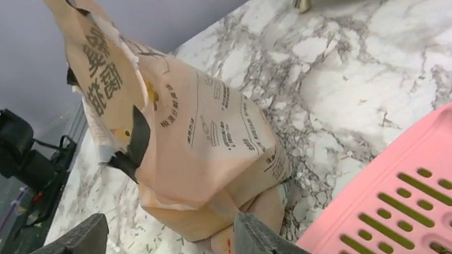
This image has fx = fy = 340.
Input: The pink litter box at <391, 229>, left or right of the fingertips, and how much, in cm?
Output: right 9 cm
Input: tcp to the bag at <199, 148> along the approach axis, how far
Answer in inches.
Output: 3 in
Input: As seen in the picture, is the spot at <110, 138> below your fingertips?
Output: no
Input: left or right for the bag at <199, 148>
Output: right
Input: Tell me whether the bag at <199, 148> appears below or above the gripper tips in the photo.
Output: above
